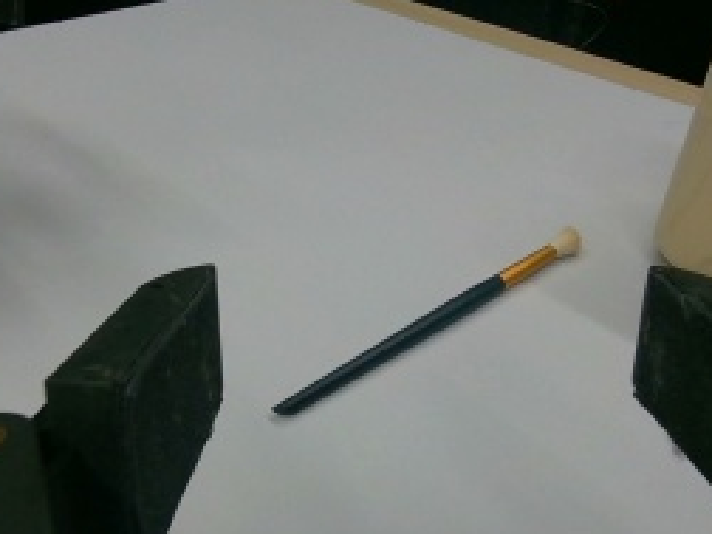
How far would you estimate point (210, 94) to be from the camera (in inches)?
16.31

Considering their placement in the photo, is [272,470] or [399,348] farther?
[399,348]

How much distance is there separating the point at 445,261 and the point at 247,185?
4.59 inches

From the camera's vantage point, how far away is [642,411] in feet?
0.685

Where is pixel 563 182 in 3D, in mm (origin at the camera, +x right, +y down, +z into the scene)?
(113, -46, 330)

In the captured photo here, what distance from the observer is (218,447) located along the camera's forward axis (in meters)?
0.199

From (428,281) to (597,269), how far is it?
77 millimetres

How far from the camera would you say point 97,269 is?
270mm

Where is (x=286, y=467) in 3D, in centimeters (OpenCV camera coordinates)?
(-2.2, 6.3, 19.3)

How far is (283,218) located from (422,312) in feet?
0.298

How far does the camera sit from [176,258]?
27.6 cm

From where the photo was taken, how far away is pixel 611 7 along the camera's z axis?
6.311 feet

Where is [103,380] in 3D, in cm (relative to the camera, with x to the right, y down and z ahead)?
(-2.2, 1.0, 5.5)

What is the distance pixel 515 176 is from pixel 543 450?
0.177 m

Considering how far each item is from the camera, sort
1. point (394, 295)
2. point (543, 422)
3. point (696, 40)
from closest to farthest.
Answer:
point (543, 422) < point (394, 295) < point (696, 40)

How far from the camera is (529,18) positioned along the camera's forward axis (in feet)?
5.176

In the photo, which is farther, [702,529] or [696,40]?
[696,40]

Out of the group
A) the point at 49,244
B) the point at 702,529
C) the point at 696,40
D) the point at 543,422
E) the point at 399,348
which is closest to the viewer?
the point at 702,529

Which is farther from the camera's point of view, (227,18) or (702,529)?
(227,18)

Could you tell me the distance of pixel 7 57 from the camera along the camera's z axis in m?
0.457

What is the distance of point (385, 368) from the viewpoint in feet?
0.739

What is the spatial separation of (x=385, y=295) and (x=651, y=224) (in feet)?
0.470

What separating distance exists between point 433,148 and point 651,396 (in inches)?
10.99
